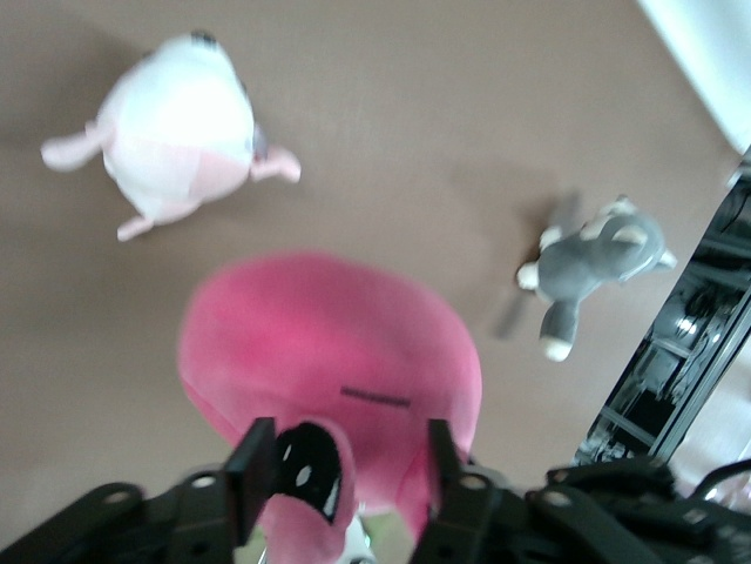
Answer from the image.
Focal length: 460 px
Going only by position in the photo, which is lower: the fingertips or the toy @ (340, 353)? The fingertips are lower in the photo.
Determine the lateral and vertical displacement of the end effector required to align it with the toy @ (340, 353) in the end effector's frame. You'd move 0.2 inches left and 1.3 inches up.
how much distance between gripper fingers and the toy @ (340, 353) Looks like 1.6 inches.
